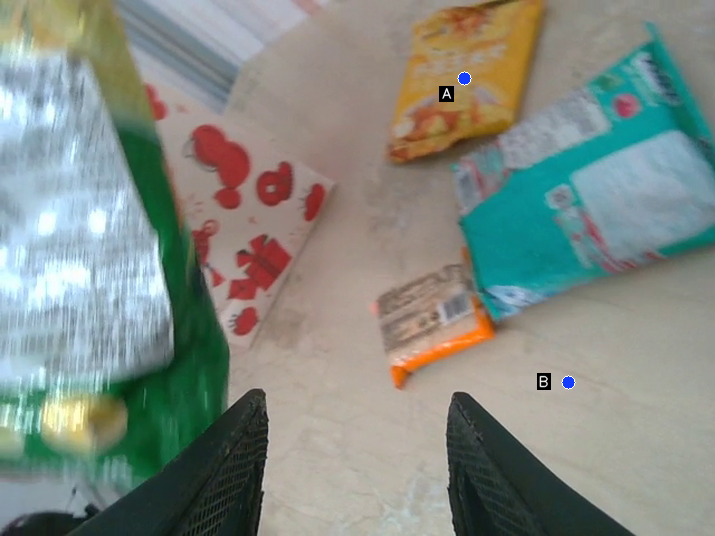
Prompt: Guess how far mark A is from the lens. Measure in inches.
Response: I'd estimate 14.6 inches.

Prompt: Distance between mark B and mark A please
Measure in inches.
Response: Around 10.1 inches.

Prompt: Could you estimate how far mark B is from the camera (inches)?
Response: It's 9.7 inches away.

